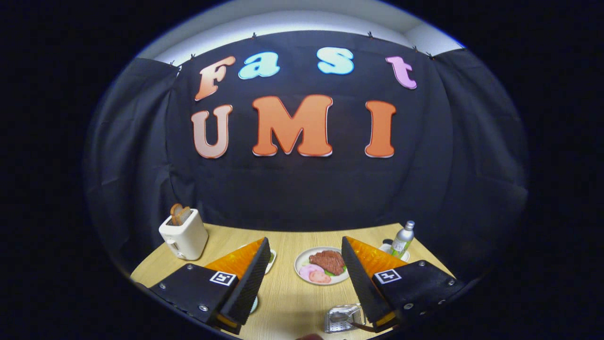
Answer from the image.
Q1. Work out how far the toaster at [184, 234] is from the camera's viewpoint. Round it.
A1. 14 in

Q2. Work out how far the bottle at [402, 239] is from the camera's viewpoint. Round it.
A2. 15 in

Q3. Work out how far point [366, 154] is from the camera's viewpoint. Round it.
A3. 26 in

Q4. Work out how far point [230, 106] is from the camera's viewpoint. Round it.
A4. 24 in

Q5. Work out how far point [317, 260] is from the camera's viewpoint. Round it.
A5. 18 in

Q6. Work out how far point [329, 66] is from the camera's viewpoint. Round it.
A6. 21 in

